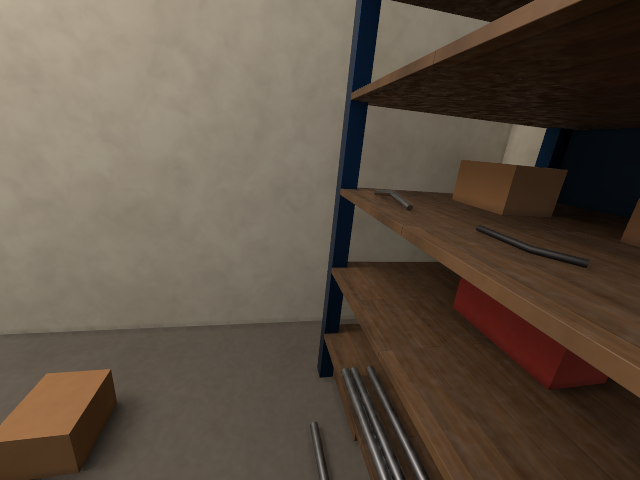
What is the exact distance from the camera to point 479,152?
2.50 metres

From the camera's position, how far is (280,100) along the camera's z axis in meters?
2.05

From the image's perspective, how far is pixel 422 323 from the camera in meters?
1.29

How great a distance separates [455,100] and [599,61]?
63.0 centimetres

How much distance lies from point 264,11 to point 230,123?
0.74 metres

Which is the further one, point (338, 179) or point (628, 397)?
point (338, 179)

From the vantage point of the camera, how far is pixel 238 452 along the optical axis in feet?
5.03

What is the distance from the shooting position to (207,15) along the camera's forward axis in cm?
180.8

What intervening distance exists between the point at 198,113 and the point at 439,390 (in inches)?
83.83

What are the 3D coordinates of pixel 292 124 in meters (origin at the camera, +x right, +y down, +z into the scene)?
(-0.206, -0.866, 2.120)

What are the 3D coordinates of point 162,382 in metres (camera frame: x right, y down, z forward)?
(-1.066, 0.965, 1.915)

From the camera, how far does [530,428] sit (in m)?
0.83

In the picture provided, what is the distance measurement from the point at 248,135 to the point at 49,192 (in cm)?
141.8

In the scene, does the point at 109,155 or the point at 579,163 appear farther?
the point at 109,155

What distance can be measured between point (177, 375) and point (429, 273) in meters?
1.87

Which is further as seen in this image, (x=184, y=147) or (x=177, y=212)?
(x=177, y=212)

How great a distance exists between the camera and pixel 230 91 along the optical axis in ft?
6.46

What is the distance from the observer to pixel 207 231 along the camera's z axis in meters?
2.25

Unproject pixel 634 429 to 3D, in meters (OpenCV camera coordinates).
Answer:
(0.949, 0.572, 0.854)

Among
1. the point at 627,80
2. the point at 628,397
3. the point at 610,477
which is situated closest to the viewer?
the point at 610,477

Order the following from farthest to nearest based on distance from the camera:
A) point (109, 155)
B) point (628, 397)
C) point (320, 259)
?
point (320, 259) → point (109, 155) → point (628, 397)

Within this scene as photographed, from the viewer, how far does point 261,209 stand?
7.491ft

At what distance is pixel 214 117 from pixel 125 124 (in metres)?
0.58
